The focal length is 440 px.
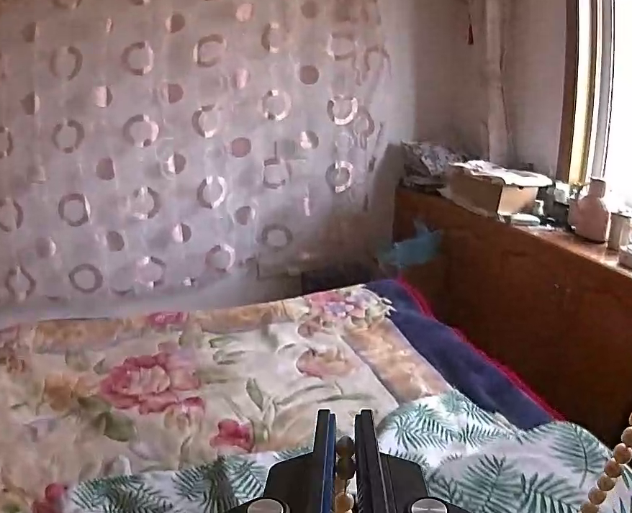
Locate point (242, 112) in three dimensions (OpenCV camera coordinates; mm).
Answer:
(-337, -657, 1924)

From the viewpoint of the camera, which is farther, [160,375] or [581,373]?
[581,373]

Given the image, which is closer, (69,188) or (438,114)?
(69,188)

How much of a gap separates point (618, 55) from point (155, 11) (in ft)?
6.721

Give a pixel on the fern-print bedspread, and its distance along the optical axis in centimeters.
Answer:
[491,465], 41.7 centimeters

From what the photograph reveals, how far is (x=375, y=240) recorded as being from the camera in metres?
2.362

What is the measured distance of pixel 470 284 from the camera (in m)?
1.870

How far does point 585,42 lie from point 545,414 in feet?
5.535

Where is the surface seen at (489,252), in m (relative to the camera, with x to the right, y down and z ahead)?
(0.715, -0.030, 1.746)

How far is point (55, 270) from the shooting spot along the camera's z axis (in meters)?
1.780

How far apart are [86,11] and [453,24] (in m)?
1.861

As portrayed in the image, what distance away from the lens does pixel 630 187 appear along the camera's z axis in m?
1.570

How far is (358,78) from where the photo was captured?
2062mm

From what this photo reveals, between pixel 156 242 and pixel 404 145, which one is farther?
pixel 404 145

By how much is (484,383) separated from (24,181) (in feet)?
6.298

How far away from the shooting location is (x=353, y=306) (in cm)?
144.5

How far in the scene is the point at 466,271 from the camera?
1.887 m

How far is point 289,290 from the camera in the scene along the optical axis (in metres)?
2.273
